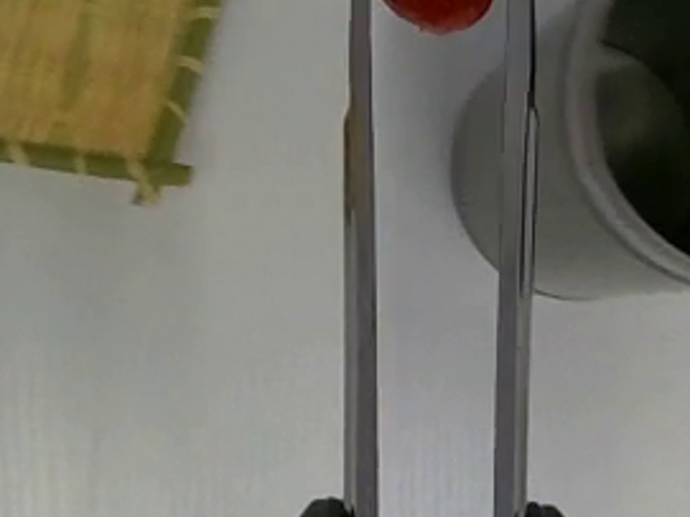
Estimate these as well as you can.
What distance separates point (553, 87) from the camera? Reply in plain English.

Roughly 27.7 cm.

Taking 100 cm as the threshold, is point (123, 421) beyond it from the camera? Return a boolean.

False

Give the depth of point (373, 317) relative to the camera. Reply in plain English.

39.5 cm, roughly.

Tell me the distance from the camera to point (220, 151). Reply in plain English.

Point (220, 151) sits about 39.4 cm away.

